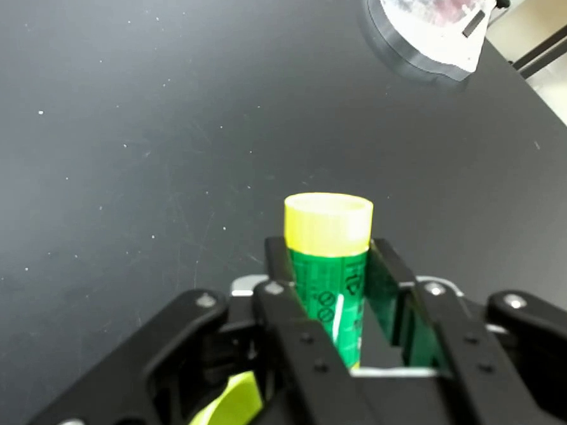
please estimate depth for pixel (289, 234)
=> The depth is 16.5cm.
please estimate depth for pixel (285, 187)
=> The depth is 39.6cm.
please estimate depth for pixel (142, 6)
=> The depth is 38.9cm.
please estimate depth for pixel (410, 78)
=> The depth is 56.6cm.
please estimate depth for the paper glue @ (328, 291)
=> The depth is 16.1cm.
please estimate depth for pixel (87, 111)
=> The depth is 32.4cm.
